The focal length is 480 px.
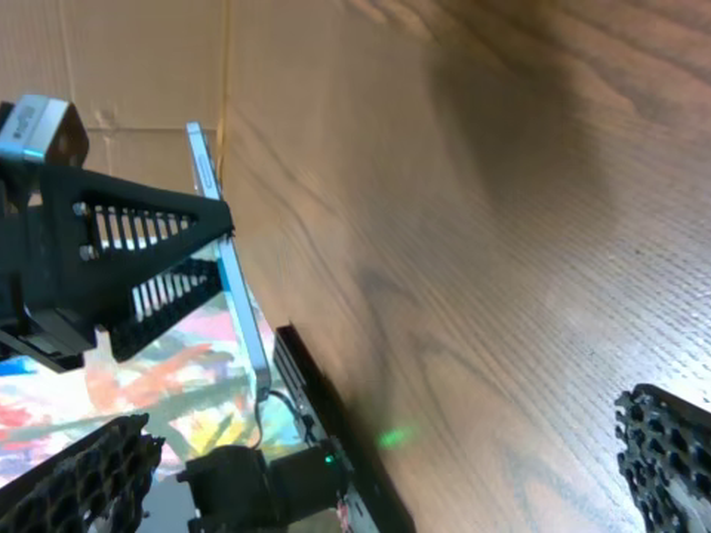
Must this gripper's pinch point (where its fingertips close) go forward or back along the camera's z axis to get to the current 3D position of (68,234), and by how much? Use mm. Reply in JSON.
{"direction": "forward", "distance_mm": 99}

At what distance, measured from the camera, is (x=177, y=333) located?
1034mm

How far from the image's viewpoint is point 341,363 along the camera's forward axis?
516mm

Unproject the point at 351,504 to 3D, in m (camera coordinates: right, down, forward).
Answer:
(-0.003, 0.234, 0.472)

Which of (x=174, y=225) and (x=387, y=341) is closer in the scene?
(x=174, y=225)

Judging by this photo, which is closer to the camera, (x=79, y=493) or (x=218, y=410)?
(x=79, y=493)

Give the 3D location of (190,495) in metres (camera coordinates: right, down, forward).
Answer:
(-0.147, 0.204, 0.431)

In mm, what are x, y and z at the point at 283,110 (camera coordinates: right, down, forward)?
(-84, -185, 569)

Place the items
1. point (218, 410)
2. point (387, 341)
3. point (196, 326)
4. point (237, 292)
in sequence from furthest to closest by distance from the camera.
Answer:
point (218, 410), point (196, 326), point (387, 341), point (237, 292)

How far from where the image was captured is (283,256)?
629 millimetres

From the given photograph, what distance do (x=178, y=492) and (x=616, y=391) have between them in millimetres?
375

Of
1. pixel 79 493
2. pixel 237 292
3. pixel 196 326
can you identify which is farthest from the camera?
pixel 196 326

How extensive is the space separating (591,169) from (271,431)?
1.663 ft

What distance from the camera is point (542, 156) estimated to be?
0.26 meters

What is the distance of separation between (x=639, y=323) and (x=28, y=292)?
0.849ft

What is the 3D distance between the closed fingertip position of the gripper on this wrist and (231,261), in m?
0.15

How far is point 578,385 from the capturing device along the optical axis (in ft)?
0.83

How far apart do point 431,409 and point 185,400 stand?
3.042 ft

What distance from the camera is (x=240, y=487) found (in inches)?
17.49

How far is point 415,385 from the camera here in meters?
0.39

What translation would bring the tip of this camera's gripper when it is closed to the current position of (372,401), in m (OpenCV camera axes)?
(0.014, 0.096, 0.367)

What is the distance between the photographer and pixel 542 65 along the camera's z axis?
0.816 feet

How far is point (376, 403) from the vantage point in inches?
17.95

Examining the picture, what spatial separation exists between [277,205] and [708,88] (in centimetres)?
50.0

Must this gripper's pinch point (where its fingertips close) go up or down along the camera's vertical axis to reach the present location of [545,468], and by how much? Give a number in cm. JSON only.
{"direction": "down", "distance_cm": 8.5}

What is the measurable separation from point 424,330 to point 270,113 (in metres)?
0.38

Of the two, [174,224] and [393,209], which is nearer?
[174,224]
